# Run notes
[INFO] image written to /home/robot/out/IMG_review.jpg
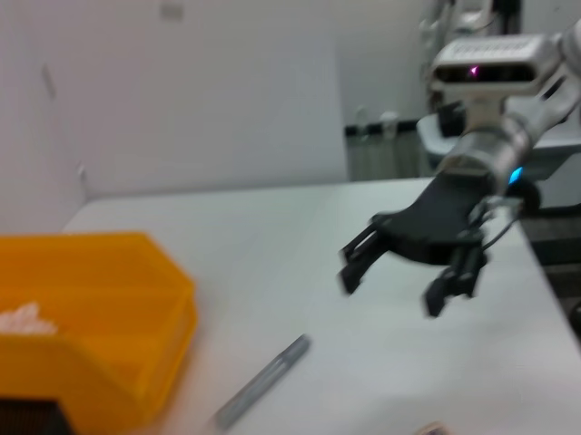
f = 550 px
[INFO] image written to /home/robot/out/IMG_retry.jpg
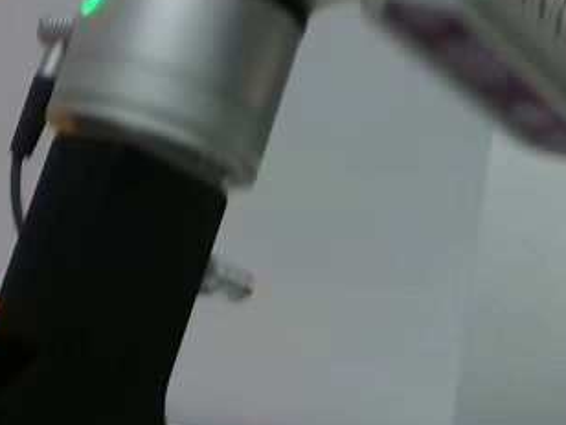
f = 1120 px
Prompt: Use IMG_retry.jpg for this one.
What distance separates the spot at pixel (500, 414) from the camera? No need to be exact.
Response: 2.47 m

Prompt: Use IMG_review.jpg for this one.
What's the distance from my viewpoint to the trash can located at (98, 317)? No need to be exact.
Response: 0.53 m

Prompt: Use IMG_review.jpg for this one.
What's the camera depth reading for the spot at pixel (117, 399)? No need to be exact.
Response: 0.41 m

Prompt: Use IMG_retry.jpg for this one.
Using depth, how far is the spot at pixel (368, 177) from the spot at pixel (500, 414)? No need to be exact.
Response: 1.78 m

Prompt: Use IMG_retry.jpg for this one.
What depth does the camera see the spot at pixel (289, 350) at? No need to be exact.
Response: 0.81 m

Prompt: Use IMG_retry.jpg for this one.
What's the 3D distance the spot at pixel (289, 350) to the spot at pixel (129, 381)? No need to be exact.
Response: 0.55 m

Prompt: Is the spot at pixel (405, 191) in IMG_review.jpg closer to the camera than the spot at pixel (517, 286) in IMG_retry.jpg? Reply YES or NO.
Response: YES

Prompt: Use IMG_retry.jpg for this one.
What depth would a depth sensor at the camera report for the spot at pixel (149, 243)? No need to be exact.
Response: 0.26 m

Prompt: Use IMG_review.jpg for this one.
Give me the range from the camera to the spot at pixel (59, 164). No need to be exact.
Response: 0.78 m

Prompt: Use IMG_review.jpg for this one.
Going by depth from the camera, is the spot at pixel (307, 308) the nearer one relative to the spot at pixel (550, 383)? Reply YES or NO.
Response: NO

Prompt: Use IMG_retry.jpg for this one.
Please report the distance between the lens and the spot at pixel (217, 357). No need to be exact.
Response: 0.82 m

